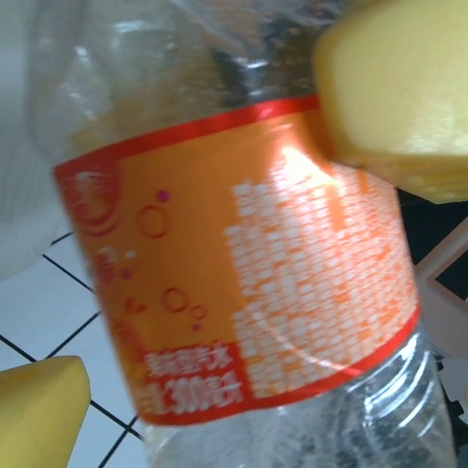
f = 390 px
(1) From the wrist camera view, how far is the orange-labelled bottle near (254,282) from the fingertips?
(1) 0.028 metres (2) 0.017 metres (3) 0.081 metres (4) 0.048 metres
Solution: 4
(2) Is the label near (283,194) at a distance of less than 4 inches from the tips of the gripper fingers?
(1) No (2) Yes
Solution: 2
